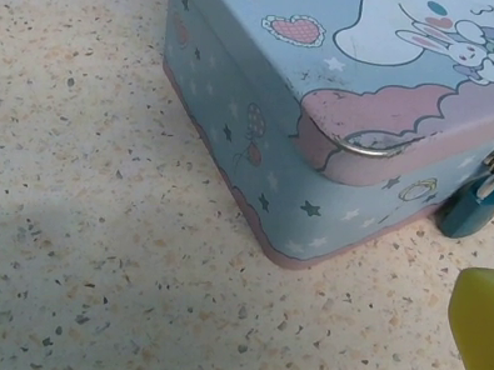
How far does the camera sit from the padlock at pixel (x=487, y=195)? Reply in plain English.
The camera is 178 mm from the padlock at pixel (x=487, y=195).

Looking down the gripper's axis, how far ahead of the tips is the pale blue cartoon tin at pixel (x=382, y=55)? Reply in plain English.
I'd say 73 mm.

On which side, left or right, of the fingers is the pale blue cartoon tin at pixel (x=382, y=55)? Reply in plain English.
Right.

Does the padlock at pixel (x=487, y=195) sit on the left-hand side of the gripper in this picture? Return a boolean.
False

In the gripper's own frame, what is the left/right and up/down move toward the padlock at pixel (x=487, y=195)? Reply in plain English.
In the gripper frame, pointing the fingers straight at the padlock at pixel (x=487, y=195) calls for a shift of 102 mm to the right and 35 mm down.

